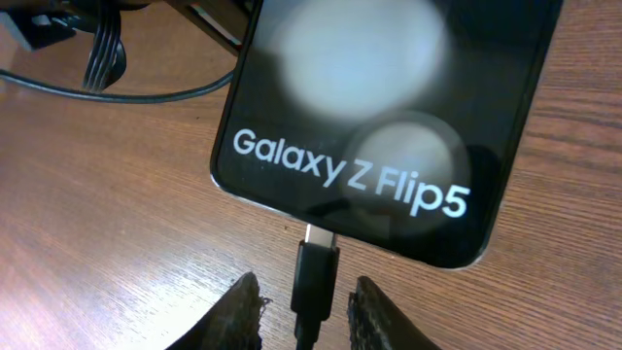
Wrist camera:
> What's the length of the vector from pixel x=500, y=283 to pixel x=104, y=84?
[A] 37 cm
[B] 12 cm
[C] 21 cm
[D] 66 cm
C
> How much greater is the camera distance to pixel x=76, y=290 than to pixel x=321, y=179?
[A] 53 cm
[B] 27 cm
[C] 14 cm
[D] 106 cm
B
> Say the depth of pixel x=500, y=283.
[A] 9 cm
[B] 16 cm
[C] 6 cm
B
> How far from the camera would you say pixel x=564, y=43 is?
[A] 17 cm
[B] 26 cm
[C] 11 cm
A
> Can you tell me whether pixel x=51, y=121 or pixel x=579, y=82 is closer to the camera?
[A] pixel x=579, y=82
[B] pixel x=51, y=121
A
